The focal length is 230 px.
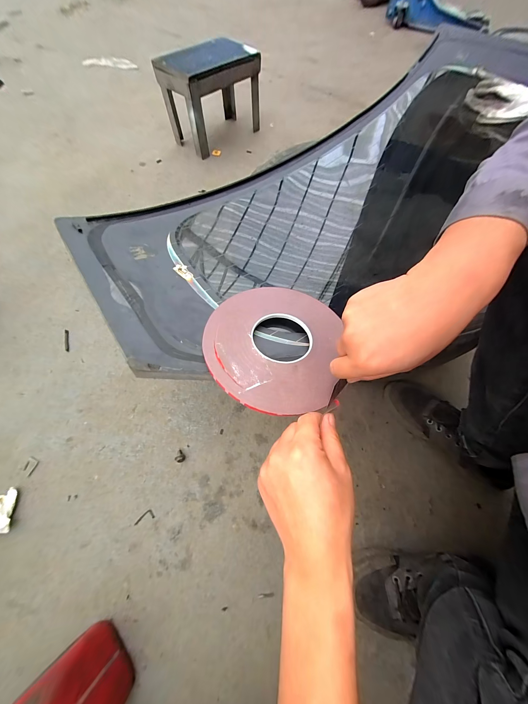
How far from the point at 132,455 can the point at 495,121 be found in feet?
3.800

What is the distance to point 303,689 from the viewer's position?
0.137 meters

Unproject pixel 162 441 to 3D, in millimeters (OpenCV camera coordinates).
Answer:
(-215, 190, 488)

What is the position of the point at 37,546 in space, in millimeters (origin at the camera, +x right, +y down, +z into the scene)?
(-405, 348, 413)

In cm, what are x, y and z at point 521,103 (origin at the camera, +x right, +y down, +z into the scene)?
(61.5, -59.4, 55.1)

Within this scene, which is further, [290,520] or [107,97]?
[107,97]

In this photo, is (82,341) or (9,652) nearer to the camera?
(9,652)

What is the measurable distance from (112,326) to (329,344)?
0.888 feet

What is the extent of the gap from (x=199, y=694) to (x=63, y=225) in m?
0.731

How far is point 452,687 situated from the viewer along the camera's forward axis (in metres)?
0.140

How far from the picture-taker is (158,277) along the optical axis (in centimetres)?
33.7

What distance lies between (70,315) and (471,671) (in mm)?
838

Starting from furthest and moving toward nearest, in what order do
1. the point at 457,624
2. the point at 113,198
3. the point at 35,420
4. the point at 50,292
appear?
the point at 113,198
the point at 50,292
the point at 35,420
the point at 457,624

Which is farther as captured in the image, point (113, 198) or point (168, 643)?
point (113, 198)

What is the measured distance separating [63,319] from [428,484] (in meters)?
0.935

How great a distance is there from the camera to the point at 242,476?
0.467 meters

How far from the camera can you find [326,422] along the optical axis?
0.236m

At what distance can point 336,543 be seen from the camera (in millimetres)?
168

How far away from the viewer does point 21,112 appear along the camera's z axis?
0.996m

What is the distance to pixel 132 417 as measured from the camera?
19.93 inches

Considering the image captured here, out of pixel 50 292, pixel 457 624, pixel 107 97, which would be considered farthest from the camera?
pixel 107 97

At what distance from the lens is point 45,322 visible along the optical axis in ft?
1.941
